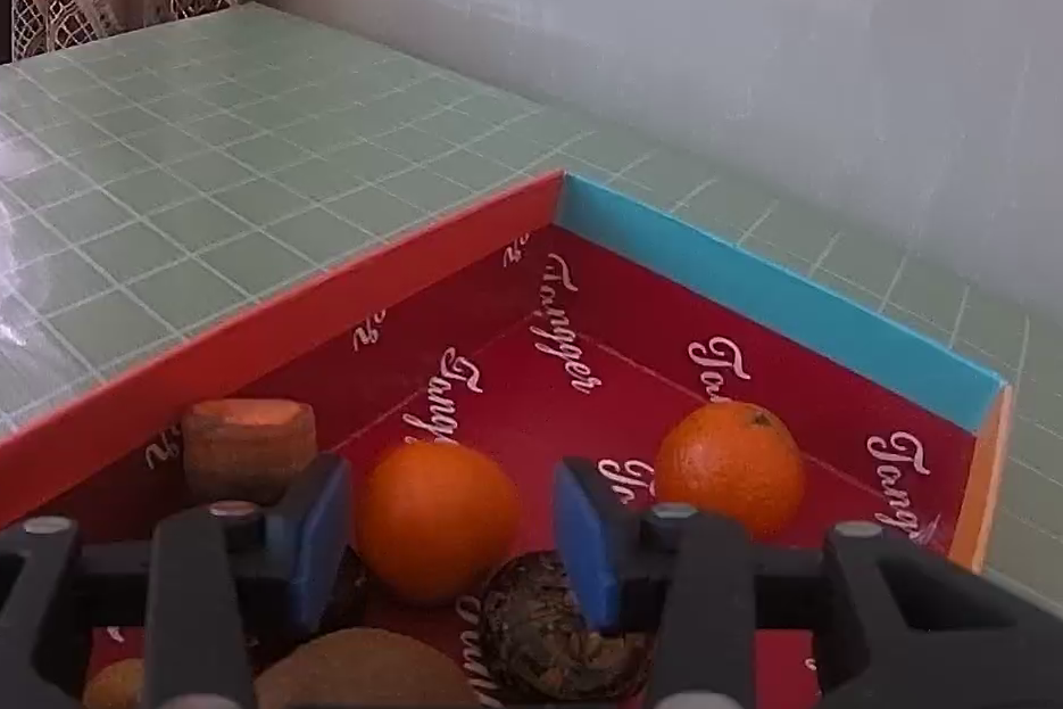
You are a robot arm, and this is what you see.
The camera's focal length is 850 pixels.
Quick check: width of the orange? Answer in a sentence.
In reality, the orange is 0.039 metres wide.
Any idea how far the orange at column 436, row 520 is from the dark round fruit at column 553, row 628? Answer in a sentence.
A straight line from the orange to the dark round fruit would be 0.035 metres long.
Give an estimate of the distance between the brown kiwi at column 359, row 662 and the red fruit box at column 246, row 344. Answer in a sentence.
A straight line from the brown kiwi to the red fruit box would be 0.084 metres long.
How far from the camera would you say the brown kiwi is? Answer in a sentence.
In this image, the depth of the brown kiwi is roughly 0.133 metres.
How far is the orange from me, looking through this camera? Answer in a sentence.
Seen from the camera, the orange lies at a depth of 0.181 metres.
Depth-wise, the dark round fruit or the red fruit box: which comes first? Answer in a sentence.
Of the dark round fruit and the red fruit box, nearest the camera position is the dark round fruit.
